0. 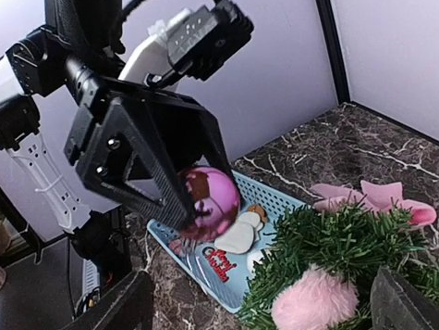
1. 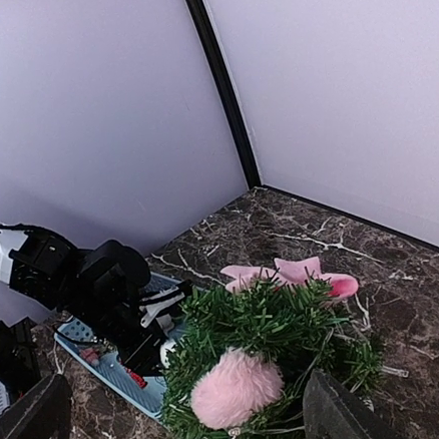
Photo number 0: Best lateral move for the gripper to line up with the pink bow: right.
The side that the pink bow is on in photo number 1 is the right.
